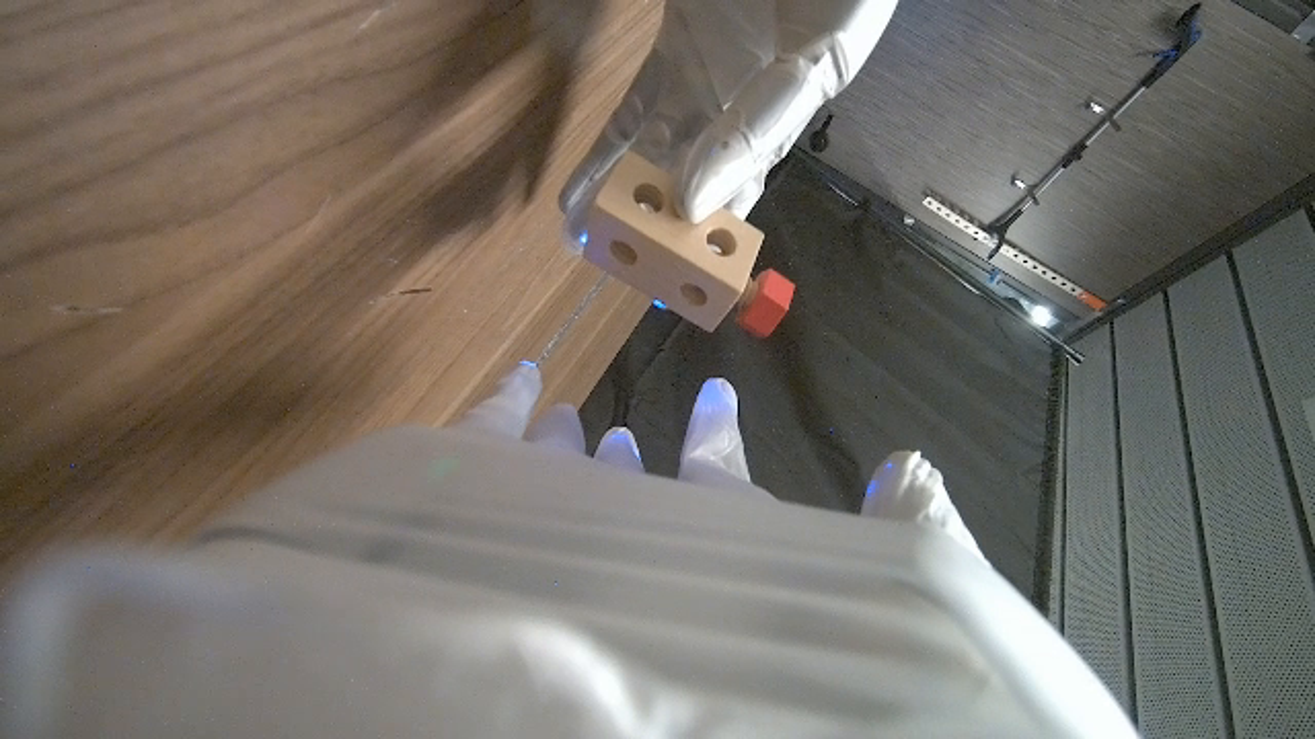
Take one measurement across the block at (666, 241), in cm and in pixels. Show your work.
Real size ~ 6.0 cm
Edges: (596, 197), (741, 288)
Size in the image = sqrt((741 - 596)**2 + (288 - 197)**2) = 171 px
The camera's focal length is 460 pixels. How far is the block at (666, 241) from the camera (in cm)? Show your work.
Depth = focal length * real size / size in the image = 460 * 6.0 / 171 = 16.1 cm
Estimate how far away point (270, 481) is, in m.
0.20
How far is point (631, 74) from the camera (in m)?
0.32
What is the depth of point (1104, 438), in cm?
164.7
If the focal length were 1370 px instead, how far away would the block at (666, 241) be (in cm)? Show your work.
Depth = focal length * real size / size in the image = 1370 * 6.0 / 171 = 48.1 cm
